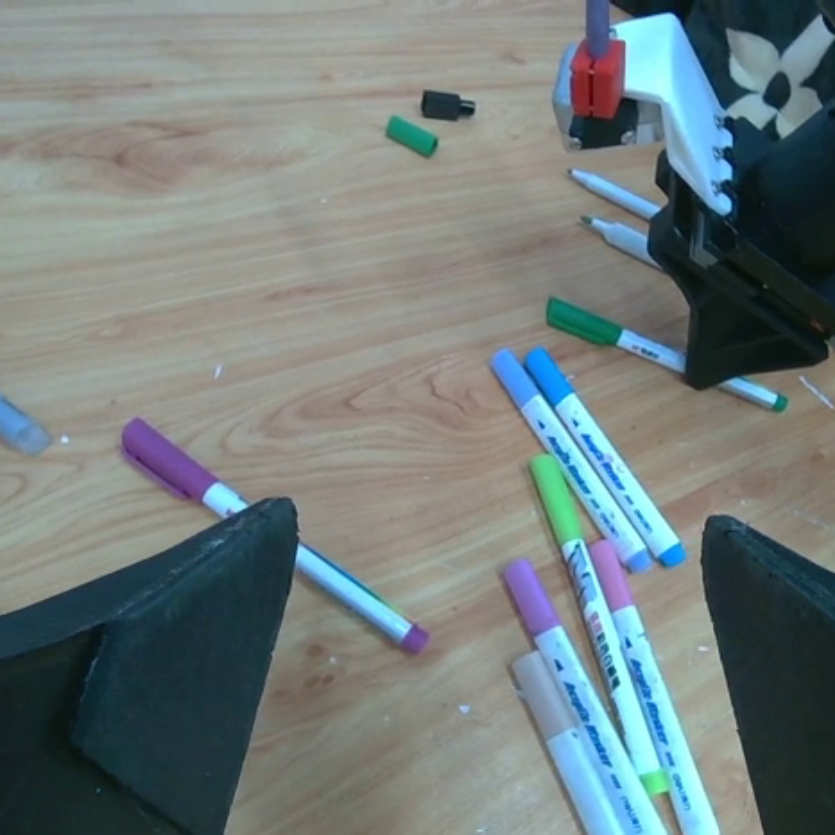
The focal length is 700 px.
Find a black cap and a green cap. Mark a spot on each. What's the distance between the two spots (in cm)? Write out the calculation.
Black cap: at (439, 106), depth ~ 43.8 cm
Green cap: at (547, 466), depth ~ 31.1 cm
Difference across the image ~ 22.8 cm
Depth difference = 43.8 - 31.1 = 12.7 cm
Total distance = sqrt(difference across the image**2 + depth difference**2) = sqrt(22.8**2 + 12.7**2) = 26.1 cm
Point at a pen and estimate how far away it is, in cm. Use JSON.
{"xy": [149, 448], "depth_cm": 26.5}
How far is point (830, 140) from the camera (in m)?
0.247
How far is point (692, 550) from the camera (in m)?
0.321
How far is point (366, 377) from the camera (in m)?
0.322
